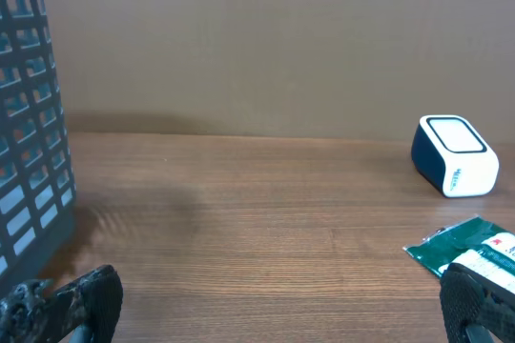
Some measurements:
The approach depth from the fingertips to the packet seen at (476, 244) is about 21.0 centimeters.
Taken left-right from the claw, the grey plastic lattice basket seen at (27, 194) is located 22.1 centimeters to the left.
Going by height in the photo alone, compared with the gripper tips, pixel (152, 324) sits lower.
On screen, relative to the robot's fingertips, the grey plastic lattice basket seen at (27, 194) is higher.
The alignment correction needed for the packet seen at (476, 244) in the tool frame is 22.1 centimeters to the right and 15.7 centimeters down.
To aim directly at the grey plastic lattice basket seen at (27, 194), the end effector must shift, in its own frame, down.
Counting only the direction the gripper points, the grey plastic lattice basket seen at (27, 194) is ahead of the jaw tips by 15.7 centimeters.
